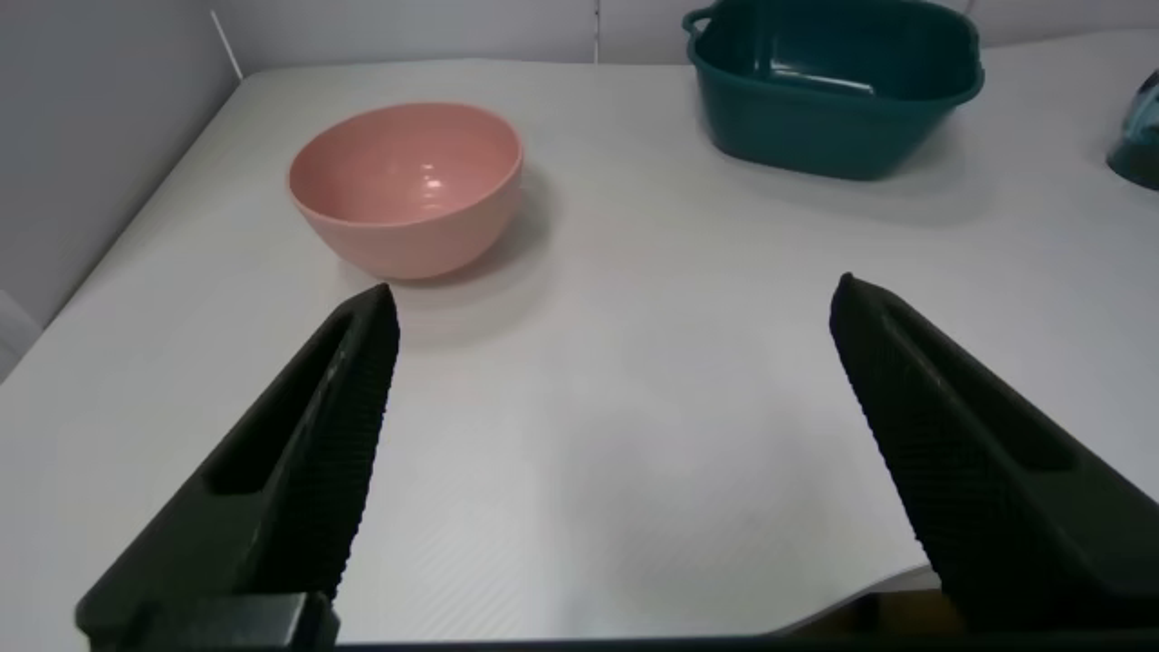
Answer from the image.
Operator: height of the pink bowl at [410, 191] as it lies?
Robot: Approx. 7.0 centimeters.
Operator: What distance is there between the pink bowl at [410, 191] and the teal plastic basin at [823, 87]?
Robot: Approx. 39.3 centimeters.
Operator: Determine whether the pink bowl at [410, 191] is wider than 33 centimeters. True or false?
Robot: False.
